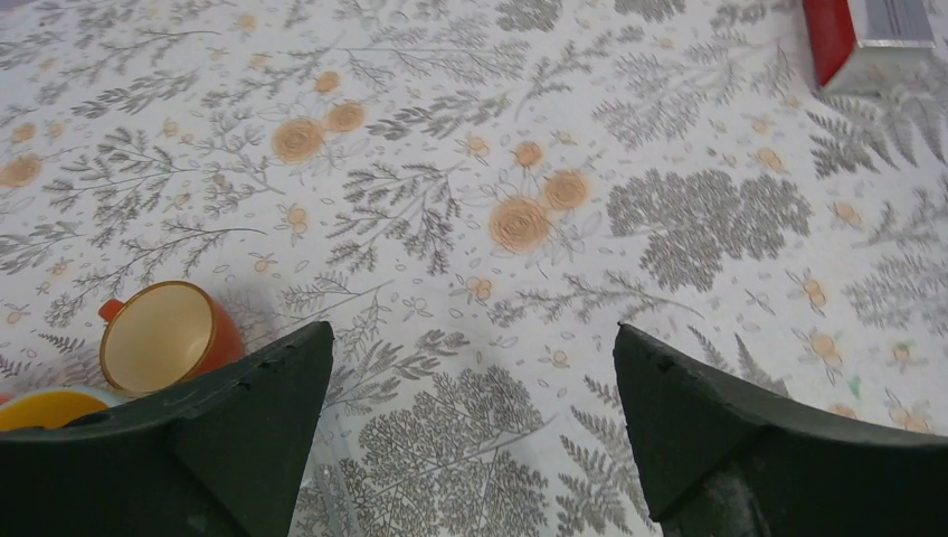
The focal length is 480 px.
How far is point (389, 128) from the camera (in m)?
0.36
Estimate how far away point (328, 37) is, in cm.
39.8
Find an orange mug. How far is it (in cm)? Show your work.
Position in the image: (172, 340)
Endpoints: (99, 357), (226, 312)
Apparent size = sqrt((226 - 99)**2 + (357 - 312)**2) = 135 px
Real size ~ 6.9 cm
Depth = focal length * real size / apparent size = 480 * 6.9 / 135 = 24.5 cm
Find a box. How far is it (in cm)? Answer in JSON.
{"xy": [870, 34], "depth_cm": 30.6}
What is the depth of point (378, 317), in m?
0.31
